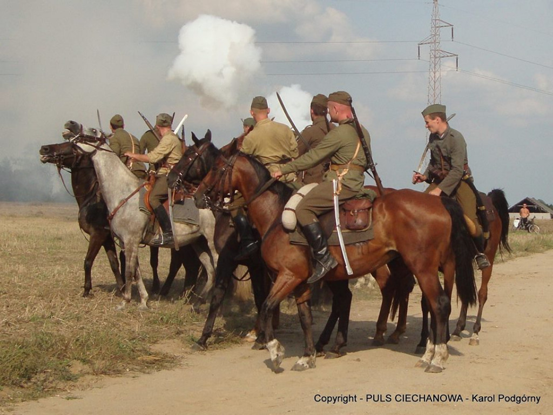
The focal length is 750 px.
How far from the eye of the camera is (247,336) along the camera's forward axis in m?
10.4

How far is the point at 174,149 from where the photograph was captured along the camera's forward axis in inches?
452

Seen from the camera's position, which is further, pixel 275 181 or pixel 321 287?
pixel 321 287

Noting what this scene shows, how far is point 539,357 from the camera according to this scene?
9047 mm

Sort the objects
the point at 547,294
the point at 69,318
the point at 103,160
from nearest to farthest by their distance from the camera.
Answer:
the point at 69,318
the point at 103,160
the point at 547,294

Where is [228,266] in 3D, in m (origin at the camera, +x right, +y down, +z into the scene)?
(-0.65, 0.80, 10.08)

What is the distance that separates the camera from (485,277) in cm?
1116

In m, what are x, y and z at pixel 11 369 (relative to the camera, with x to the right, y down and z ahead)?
(-2.65, 1.61, 7.45)

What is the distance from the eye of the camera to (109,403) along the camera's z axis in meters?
7.05

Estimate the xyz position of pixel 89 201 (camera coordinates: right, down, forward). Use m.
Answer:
(-3.20, -0.10, 12.74)

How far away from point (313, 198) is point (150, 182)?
4248 millimetres

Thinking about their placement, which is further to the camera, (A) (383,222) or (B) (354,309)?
(B) (354,309)

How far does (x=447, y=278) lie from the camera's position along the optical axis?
9023 millimetres

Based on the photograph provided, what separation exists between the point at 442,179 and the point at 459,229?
5.91ft

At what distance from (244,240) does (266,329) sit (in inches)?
66.6

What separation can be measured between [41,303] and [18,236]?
514 inches

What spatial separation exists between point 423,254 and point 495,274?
1081 cm

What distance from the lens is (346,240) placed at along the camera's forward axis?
8578 millimetres

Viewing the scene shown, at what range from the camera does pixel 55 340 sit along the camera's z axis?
8.51 m

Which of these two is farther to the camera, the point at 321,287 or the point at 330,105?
the point at 321,287

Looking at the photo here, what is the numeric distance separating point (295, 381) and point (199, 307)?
4216 mm

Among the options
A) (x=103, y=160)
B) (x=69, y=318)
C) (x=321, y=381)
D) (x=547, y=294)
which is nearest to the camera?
(x=321, y=381)

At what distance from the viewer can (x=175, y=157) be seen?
11727 mm
